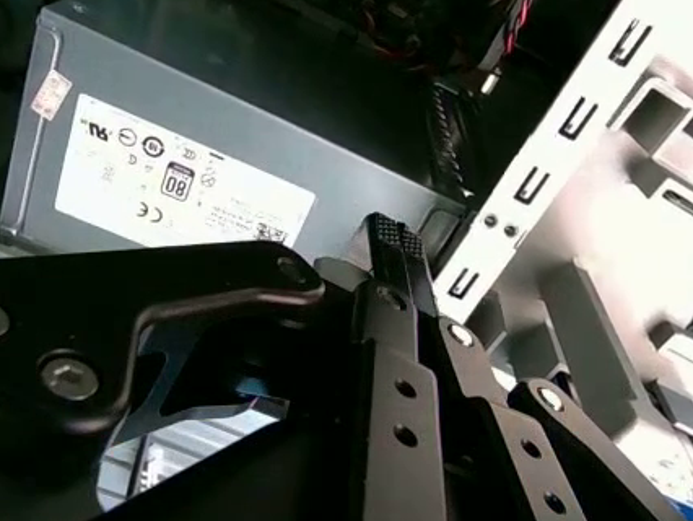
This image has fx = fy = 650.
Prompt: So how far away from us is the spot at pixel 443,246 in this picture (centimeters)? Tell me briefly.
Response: Somewhere near 21.4 cm.

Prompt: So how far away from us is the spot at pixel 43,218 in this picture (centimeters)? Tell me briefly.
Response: Roughly 21.7 cm.

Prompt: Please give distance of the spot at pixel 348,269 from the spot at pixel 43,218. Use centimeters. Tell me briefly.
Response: My estimate is 12.9 cm.

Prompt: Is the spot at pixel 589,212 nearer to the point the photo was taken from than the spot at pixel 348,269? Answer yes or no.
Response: no

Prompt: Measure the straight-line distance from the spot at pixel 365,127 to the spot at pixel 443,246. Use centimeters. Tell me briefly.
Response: The distance is about 5.0 cm.

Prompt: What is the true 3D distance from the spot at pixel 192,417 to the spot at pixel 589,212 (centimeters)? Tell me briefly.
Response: roughly 32.0 cm

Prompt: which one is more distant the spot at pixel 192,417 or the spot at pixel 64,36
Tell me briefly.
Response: The spot at pixel 64,36 lies farther out.

